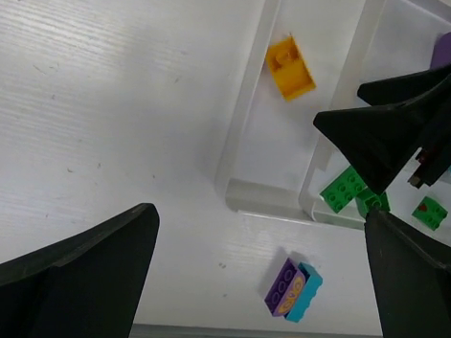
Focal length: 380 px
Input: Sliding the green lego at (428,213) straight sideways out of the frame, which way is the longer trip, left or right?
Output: left
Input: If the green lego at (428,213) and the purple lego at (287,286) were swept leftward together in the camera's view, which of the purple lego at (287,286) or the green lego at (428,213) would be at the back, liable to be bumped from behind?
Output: the green lego
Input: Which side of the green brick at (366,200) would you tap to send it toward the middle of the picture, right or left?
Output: right
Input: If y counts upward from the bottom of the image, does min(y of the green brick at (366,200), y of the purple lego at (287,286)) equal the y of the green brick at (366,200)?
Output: no
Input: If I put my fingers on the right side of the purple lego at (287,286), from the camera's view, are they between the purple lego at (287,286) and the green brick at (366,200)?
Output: yes
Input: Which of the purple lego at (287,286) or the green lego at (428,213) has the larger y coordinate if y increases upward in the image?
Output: the green lego
